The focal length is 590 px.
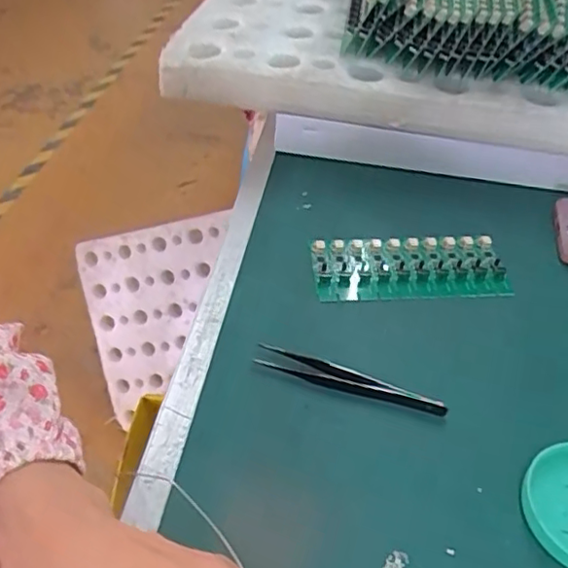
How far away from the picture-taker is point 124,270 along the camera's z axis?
3.487 ft

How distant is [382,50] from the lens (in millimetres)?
500

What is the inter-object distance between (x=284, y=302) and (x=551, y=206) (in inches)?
9.36

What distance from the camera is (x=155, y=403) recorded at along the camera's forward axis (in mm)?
1020

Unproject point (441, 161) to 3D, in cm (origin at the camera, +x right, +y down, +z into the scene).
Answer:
(13.2, -10.3, 49.8)

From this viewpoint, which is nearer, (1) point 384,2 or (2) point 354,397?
(2) point 354,397

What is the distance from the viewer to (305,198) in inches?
18.77

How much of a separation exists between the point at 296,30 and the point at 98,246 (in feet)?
2.160

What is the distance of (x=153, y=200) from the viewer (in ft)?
6.288

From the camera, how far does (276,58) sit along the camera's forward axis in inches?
19.44

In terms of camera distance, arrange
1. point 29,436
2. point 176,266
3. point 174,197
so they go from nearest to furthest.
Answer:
point 29,436, point 176,266, point 174,197

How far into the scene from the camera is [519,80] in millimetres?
480

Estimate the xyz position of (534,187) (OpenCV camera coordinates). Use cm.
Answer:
(21.1, -8.2, 50.0)

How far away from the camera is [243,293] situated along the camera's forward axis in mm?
389

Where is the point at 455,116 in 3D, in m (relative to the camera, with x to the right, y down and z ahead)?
(0.131, -0.128, 0.452)

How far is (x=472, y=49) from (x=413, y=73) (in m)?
0.049

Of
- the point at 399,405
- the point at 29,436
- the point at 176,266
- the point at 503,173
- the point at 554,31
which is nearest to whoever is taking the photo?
the point at 29,436

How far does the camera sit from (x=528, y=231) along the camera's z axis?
457 millimetres

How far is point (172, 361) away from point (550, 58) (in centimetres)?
79.4

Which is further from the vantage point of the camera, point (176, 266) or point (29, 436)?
point (176, 266)

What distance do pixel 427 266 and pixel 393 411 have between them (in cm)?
12.3

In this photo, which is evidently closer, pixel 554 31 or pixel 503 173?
pixel 554 31
